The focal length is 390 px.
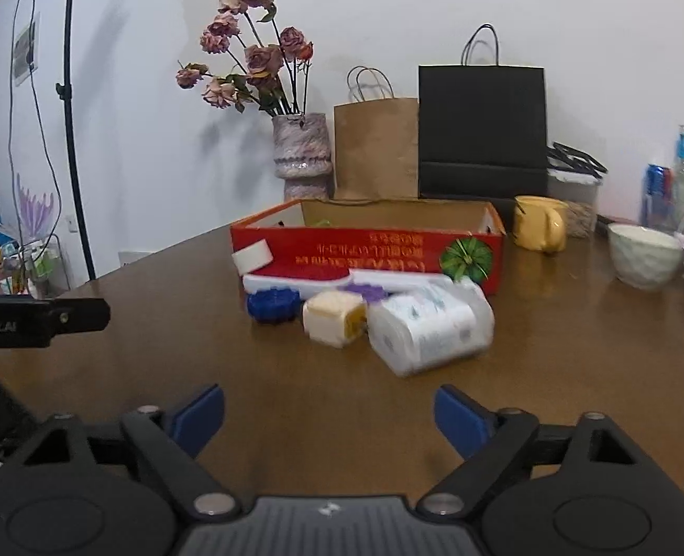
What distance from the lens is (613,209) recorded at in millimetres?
703

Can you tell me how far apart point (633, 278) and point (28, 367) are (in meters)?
0.729

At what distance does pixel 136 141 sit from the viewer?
3.855 ft

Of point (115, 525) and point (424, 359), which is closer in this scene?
point (115, 525)

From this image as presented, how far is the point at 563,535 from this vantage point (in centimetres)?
4.2

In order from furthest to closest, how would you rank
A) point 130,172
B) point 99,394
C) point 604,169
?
point 130,172 → point 604,169 → point 99,394

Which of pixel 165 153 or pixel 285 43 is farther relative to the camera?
pixel 165 153

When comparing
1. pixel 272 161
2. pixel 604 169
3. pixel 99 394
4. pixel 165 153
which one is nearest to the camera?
pixel 99 394

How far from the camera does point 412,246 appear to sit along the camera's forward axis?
0.422 metres

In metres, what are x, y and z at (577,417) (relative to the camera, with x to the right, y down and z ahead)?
(0.159, 0.092, 0.216)

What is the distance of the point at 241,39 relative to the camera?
0.883 m

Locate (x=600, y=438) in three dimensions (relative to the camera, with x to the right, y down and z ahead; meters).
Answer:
(0.064, 0.038, 0.074)

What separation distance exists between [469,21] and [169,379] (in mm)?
870

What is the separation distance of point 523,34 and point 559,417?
2.612 feet

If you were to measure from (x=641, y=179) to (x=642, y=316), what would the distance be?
515 mm

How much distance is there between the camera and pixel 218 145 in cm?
105.1

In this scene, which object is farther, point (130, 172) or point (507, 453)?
point (130, 172)

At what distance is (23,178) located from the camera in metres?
1.627

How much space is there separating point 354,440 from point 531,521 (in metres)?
0.185

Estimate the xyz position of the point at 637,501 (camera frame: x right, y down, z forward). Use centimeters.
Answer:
(5.2, 3.8, 4.4)

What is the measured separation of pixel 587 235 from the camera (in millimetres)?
662

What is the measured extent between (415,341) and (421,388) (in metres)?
0.034

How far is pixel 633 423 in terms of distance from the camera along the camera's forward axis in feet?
0.653
